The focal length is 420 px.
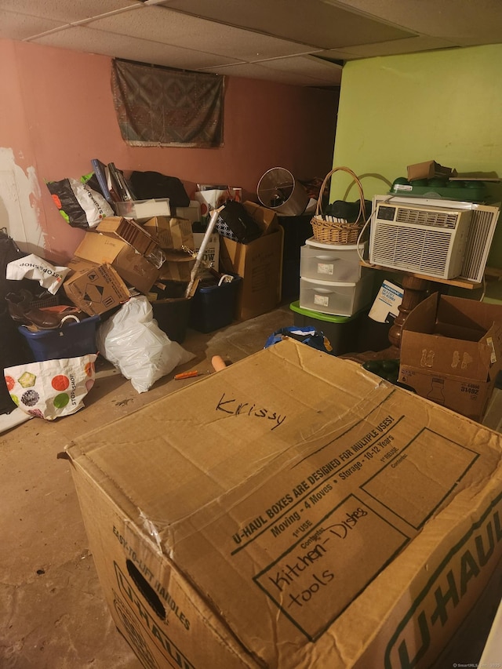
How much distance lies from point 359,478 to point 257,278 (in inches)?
123

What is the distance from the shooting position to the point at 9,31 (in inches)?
91.0

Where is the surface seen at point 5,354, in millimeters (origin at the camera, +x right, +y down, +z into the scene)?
(-1461, 121, 2498)

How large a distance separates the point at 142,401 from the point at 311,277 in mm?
1404

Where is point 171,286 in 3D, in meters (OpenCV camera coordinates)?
(-0.62, -0.37, 3.29)

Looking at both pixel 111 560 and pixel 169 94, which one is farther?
pixel 169 94

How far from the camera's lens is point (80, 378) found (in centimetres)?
244

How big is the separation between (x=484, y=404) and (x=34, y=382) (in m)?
2.23

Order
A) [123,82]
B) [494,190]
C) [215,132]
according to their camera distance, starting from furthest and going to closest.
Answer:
[215,132] > [123,82] > [494,190]

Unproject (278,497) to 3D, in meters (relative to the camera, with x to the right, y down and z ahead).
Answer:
(0.05, 0.27, 0.69)

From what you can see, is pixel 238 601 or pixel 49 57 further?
pixel 49 57

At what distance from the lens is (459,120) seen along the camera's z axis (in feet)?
8.32

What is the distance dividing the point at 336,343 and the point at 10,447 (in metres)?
2.09

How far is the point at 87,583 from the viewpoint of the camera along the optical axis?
1.54m

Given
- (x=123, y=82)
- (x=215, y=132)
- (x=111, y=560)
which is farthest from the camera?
(x=215, y=132)

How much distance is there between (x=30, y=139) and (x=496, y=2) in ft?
8.63

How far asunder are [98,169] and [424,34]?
2.18 metres

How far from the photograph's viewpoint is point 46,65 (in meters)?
2.69

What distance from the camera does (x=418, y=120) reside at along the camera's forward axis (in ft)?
8.84

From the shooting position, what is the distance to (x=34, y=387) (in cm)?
232

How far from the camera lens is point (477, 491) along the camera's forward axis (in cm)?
71

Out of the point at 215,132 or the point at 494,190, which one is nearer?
the point at 494,190

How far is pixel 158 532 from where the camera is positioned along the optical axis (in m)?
0.63
